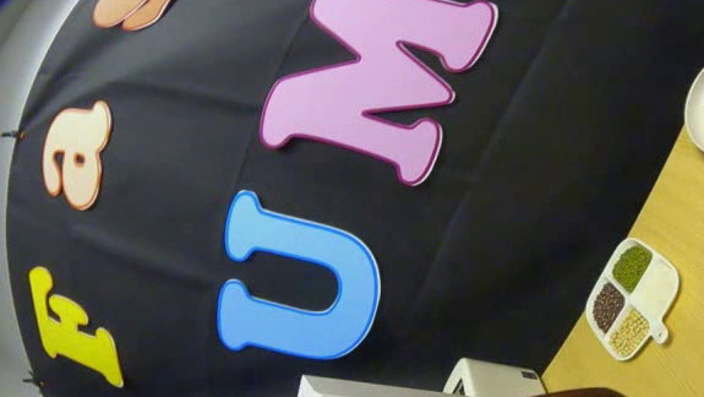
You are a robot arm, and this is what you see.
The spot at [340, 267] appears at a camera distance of 25.1 inches.
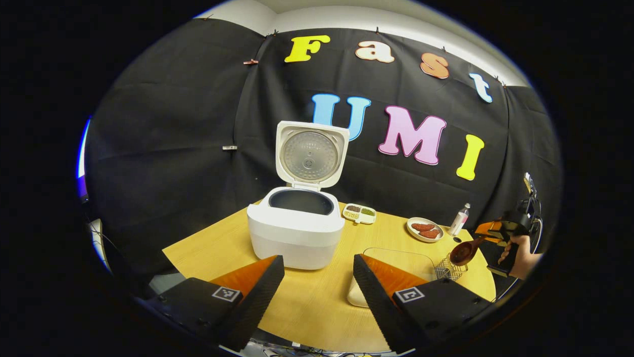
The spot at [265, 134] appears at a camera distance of 37.4 inches.
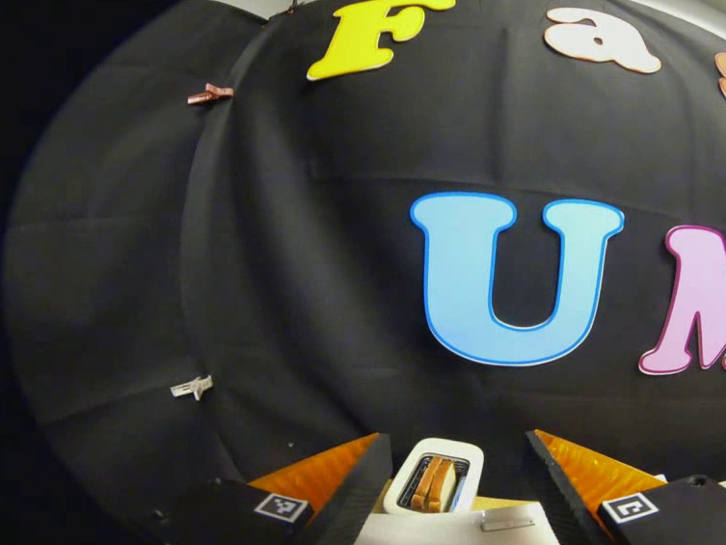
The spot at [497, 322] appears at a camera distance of 16.5 inches.
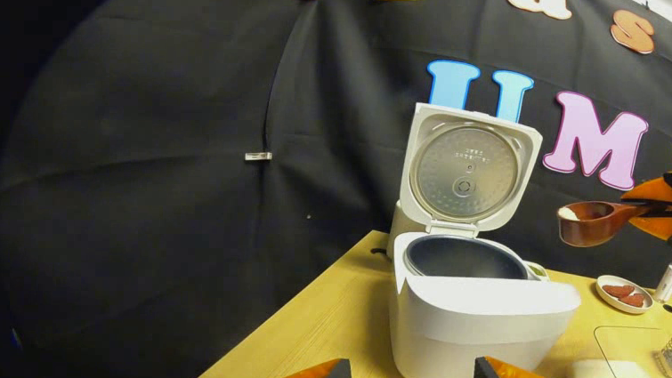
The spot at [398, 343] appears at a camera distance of 11.8 inches.
